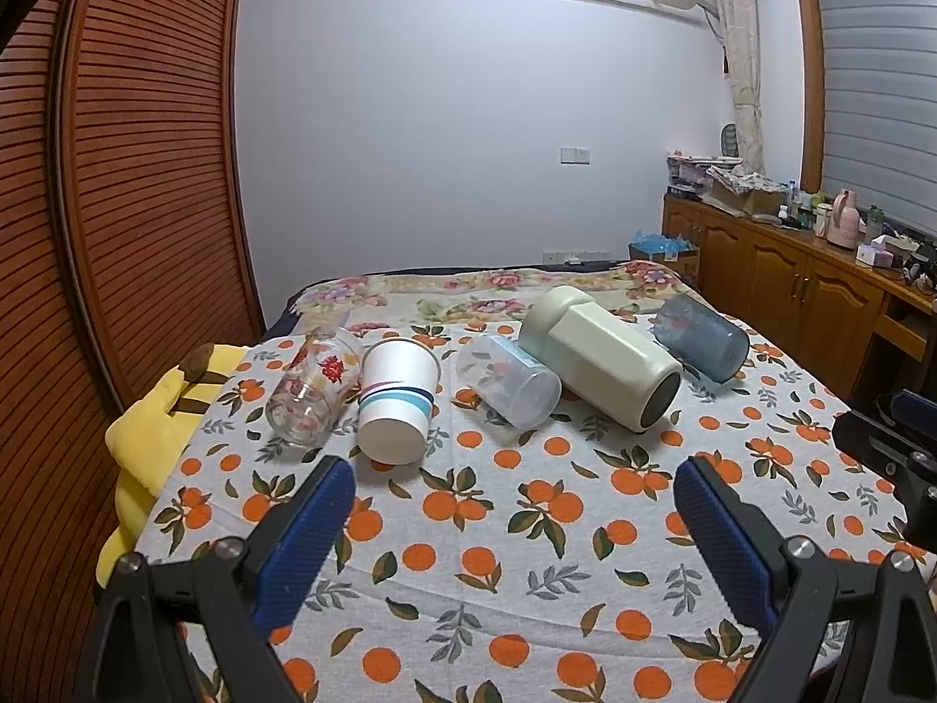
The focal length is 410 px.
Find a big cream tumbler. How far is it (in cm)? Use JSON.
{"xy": [601, 360], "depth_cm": 32.6}
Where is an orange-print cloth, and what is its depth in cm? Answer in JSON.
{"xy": [520, 571], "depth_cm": 22.0}
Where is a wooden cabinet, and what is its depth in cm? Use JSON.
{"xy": [788, 276], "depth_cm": 140.6}
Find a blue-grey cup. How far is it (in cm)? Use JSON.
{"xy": [704, 336], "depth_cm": 40.1}
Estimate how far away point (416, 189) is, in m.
2.045
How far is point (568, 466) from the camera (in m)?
0.302
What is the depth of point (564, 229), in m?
2.310
